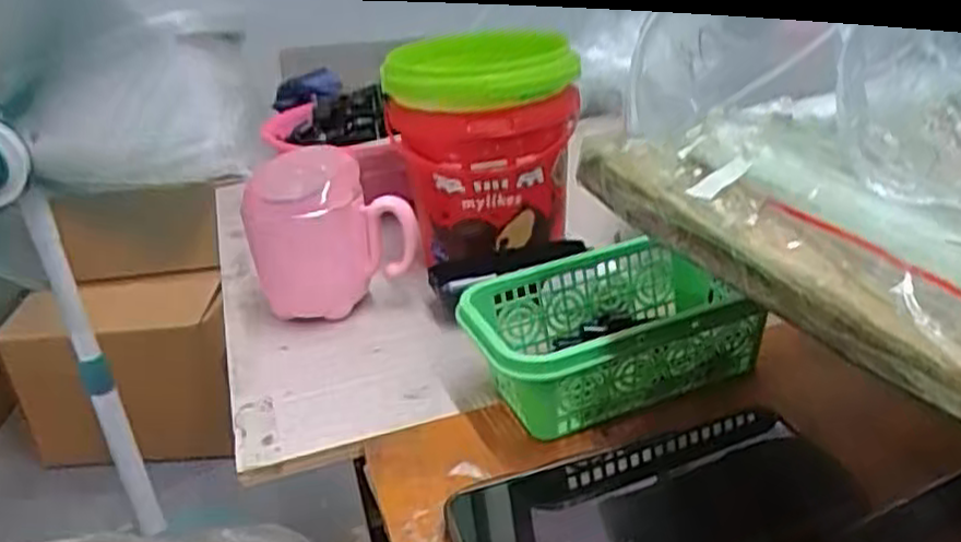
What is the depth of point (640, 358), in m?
0.404
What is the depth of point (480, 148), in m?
0.519
